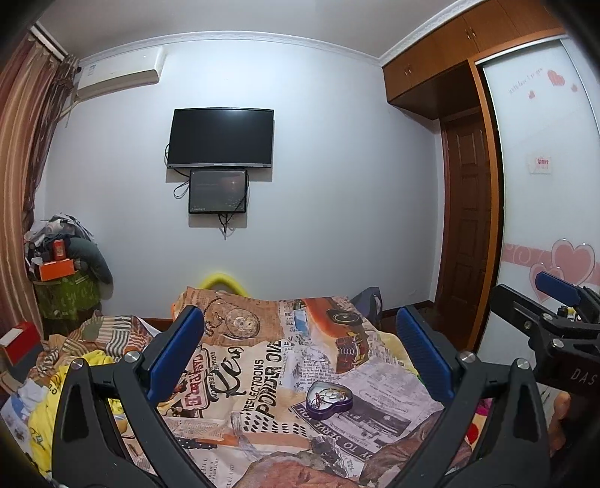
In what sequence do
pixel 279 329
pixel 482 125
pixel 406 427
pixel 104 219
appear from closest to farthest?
pixel 406 427
pixel 279 329
pixel 104 219
pixel 482 125

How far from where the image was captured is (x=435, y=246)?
2152 millimetres

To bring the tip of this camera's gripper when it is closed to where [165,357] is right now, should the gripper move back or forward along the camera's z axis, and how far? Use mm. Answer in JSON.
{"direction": "back", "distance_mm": 58}

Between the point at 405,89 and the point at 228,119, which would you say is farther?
the point at 405,89

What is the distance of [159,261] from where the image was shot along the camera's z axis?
4.707ft

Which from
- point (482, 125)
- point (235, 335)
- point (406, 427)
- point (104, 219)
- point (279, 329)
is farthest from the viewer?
point (482, 125)

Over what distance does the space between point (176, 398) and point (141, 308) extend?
4.623ft

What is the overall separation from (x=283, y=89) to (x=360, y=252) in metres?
1.467

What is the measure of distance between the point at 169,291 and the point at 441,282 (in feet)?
8.235

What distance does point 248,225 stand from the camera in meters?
1.593

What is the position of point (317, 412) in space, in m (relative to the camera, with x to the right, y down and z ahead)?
(0.034, 0.338, 0.365)

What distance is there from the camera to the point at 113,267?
1314mm

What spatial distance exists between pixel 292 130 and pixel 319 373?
1589 millimetres

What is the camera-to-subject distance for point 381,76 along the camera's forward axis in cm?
174.5

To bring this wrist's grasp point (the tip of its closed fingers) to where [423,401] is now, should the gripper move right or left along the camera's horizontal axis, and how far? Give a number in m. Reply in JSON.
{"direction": "right", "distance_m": 0.271}

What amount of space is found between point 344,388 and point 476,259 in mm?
1913

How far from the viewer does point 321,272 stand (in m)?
1.792

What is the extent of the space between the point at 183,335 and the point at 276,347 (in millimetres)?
569

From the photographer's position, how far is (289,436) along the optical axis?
0.293 m

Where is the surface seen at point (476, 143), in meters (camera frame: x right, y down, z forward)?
(1.606, -0.904, 1.515)

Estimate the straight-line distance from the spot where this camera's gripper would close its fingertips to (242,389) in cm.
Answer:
43.9

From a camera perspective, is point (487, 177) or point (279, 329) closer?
point (279, 329)

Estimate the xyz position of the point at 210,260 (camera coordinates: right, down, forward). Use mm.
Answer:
(-636, 130, 1546)

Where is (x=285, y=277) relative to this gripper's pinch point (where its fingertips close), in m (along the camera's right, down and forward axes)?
(-0.111, 0.231, 1.584)

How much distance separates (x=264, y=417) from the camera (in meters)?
0.334

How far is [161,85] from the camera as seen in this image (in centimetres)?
124.0
